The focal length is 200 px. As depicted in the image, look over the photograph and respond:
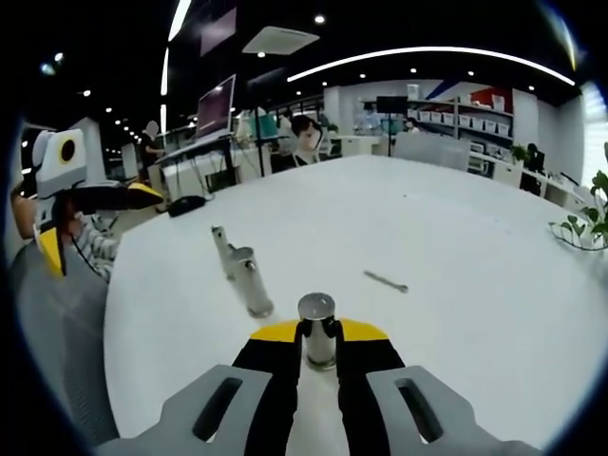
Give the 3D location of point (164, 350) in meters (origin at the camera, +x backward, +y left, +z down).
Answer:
(-0.122, 0.137, 0.108)

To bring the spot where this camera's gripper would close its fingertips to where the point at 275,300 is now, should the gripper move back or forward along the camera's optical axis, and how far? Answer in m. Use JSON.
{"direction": "forward", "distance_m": 0.060}

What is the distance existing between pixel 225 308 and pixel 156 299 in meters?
0.10

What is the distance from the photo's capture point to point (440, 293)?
16.9 cm

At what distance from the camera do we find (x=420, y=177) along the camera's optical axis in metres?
0.58

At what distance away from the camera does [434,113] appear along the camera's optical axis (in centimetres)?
348.5

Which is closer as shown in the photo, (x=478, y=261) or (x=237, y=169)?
(x=478, y=261)

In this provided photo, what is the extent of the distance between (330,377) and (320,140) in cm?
237.0

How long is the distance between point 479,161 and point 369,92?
3609mm

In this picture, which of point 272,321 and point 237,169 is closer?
point 272,321

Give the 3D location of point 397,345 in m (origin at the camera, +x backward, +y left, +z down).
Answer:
(-0.130, -0.065, 0.088)

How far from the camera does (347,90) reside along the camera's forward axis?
16.320 feet

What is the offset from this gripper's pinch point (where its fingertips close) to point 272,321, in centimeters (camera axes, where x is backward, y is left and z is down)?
(-3.6, 4.0, 1.6)

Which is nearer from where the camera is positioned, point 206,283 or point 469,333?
point 469,333

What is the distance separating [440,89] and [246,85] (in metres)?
4.67

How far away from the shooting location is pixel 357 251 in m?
0.25

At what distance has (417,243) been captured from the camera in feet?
0.82

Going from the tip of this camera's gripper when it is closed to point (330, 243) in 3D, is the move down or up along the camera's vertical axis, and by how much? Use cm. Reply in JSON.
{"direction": "up", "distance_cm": 4.7}

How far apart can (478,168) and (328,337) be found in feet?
14.14

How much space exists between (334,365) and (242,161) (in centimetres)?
213.2

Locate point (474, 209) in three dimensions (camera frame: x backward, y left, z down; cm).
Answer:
(-34.0, -35.4, -5.1)

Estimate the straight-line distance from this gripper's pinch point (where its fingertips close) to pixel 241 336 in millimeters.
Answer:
74

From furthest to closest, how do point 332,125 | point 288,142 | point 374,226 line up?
1. point 332,125
2. point 288,142
3. point 374,226

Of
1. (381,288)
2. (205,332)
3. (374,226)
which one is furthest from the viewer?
(374,226)

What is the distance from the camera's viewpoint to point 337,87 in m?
4.86

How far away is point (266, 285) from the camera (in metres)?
0.20

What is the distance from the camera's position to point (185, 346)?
131 millimetres
